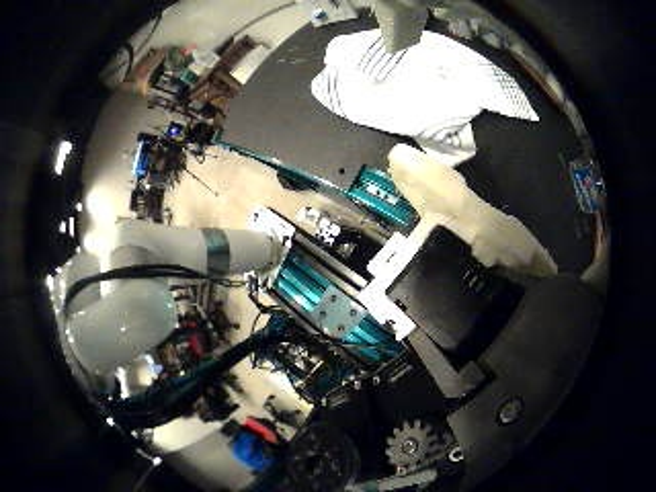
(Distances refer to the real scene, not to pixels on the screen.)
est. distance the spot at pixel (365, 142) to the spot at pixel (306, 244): 219 mm
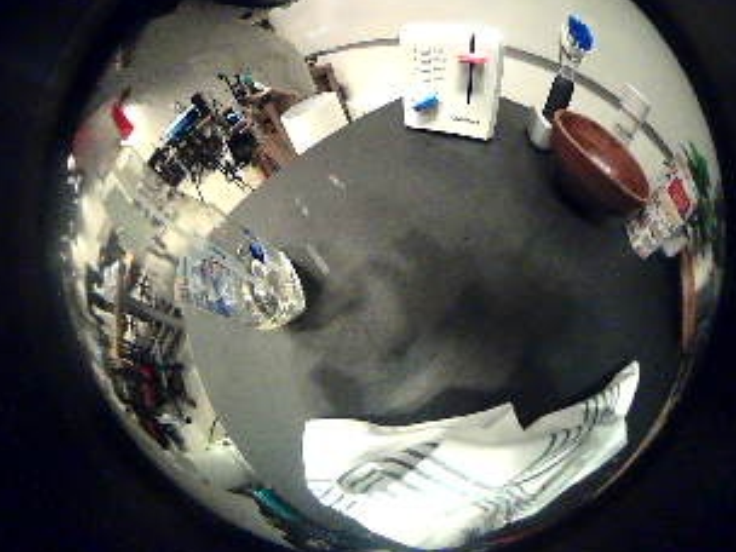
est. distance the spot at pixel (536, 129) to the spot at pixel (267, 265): 417 mm
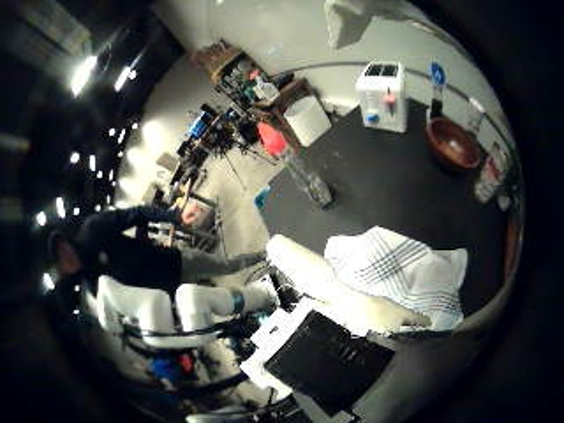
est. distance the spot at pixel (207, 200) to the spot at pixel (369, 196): 2564 mm
